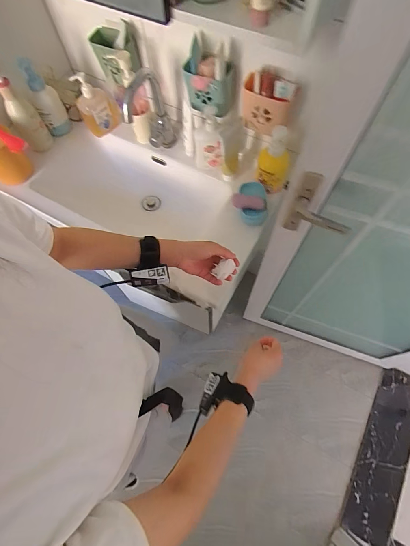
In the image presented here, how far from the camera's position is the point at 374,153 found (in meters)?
0.460

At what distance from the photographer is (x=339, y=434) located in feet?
4.062

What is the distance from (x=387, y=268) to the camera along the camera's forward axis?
1.038 metres

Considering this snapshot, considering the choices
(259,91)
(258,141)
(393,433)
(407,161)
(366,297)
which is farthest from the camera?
(393,433)

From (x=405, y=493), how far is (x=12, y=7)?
85.06 inches

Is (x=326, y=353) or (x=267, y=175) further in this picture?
(x=326, y=353)

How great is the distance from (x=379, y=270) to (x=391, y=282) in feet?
0.188

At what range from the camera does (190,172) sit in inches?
36.63

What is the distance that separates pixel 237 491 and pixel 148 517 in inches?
42.02

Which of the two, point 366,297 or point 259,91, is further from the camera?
point 366,297

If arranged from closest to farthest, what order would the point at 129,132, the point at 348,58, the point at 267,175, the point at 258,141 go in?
the point at 348,58 → the point at 267,175 → the point at 258,141 → the point at 129,132

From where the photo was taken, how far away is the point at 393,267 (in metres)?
1.025

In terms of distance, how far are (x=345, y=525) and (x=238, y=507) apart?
41.3 centimetres

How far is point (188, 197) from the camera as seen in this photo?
39.91 inches

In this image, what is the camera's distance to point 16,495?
7.43 inches

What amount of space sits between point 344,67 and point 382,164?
22.6 centimetres

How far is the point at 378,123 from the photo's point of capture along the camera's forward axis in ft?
1.373

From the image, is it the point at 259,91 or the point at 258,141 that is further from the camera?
the point at 258,141

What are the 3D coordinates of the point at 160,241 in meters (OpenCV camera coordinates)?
(-0.084, -0.059, 0.548)

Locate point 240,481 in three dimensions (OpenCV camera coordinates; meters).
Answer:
(0.143, 0.852, 1.171)

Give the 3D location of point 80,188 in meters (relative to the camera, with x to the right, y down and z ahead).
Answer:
(-0.435, -0.297, 1.008)

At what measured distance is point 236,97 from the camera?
68.6 centimetres

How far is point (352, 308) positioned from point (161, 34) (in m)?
1.085
